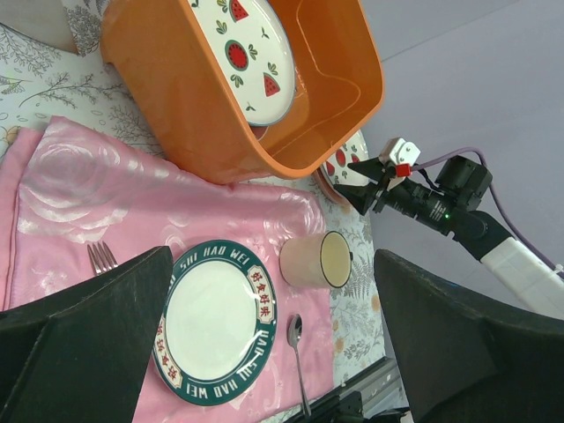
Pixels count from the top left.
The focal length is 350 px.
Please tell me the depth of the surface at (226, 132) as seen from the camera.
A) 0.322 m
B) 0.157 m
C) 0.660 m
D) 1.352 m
A
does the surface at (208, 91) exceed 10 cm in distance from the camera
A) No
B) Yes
B
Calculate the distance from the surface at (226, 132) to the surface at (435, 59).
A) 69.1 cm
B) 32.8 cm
A
